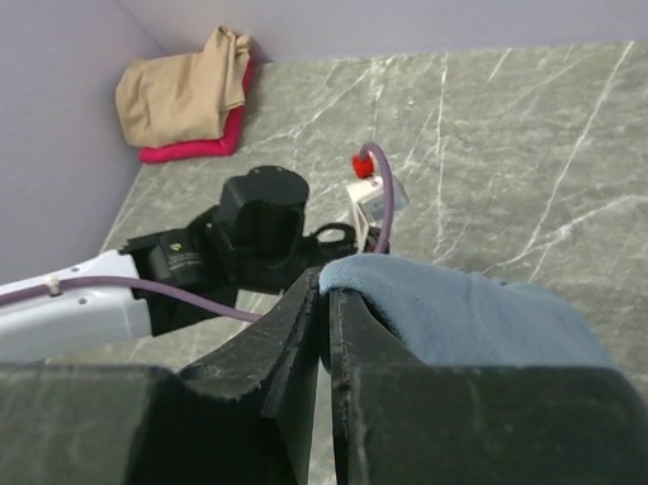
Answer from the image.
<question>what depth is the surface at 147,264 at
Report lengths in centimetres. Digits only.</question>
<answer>41.1</answer>
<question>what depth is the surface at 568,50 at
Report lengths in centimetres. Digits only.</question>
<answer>63.0</answer>
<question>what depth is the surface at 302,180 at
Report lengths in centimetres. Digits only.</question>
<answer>42.0</answer>
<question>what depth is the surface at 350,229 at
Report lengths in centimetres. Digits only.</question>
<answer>48.7</answer>
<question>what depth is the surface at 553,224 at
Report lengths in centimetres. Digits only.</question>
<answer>55.1</answer>
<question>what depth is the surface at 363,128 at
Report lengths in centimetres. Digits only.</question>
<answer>73.5</answer>
